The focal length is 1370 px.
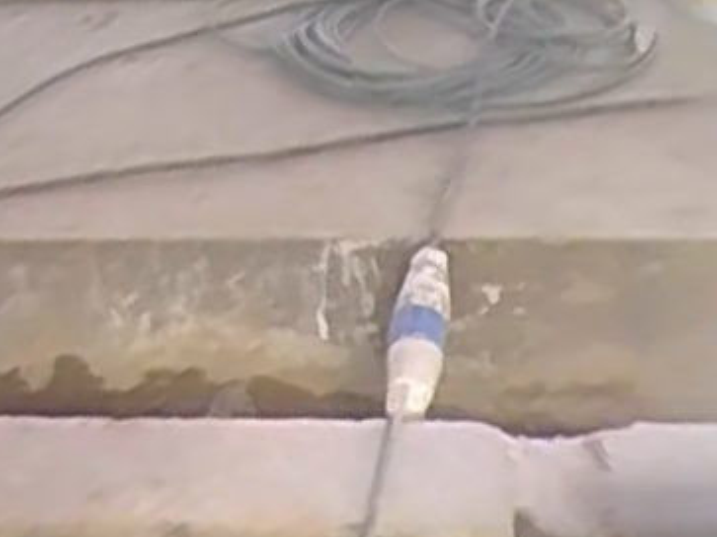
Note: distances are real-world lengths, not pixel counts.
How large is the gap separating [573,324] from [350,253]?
24.0 cm

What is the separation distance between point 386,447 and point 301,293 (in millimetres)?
364

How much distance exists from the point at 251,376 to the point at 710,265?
0.479 metres

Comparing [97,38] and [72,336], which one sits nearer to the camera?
[72,336]

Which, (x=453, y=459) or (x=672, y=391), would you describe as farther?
(x=672, y=391)

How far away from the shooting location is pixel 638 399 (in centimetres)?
144.8

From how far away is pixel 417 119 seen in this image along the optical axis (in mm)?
1575

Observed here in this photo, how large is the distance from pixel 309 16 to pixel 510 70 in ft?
1.005

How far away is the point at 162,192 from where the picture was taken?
1.445 meters

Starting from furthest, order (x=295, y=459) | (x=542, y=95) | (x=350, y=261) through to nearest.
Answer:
(x=542, y=95) > (x=350, y=261) > (x=295, y=459)

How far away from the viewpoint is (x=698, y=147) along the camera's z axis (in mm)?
1528

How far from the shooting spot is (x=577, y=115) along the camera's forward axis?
62.28 inches

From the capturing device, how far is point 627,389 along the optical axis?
144.7 cm

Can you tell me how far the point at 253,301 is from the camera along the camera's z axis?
56.99 inches

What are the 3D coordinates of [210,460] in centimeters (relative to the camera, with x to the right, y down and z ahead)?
(-11.5, 14.8, 107.0)

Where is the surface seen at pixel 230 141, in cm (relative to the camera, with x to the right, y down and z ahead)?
(-14.2, -14.1, 151.5)

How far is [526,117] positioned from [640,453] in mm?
578

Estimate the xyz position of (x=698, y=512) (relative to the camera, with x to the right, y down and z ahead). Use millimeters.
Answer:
(244, 175, 1044)

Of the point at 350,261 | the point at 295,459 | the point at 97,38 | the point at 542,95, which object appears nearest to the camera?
the point at 295,459

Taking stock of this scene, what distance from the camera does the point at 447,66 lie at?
1.661m

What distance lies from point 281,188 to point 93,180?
202mm

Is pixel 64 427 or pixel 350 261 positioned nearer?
pixel 64 427

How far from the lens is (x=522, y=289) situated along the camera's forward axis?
56.65 inches
